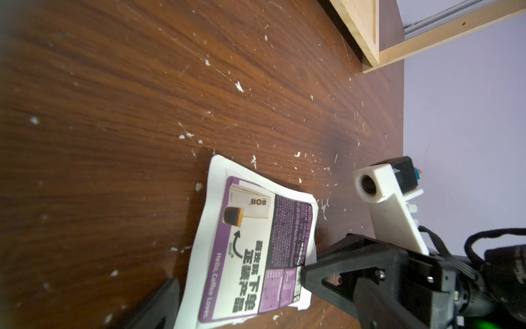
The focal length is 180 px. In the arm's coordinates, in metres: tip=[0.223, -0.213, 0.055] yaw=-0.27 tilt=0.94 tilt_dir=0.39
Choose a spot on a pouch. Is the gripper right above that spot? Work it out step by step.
Pouch: pixel (249, 244)
Where the gripper would land: (236, 269)
Error right in the image ≈ 0.010 m
Error up in the image ≈ 0.012 m
Image right, in the arm's axes = (cos(yaw), sin(yaw)) = (cos(-0.27), sin(-0.27)) = (0.964, -0.267)
Image up, in the arm's axes = (-sin(yaw), cos(yaw)) = (0.267, 0.964)
Move = error right × image right + error up × image up = 0.010 × (0.964, -0.267) + 0.012 × (0.267, 0.964) = (0.013, 0.009) m
New position = tip + move = (0.223, -0.213) + (0.013, 0.009) = (0.236, -0.204) m
Distance to move = √(0.013² + 0.009²) = 0.016 m
Lined up (within 0.02 m)? 0.016 < 0.02, so yes
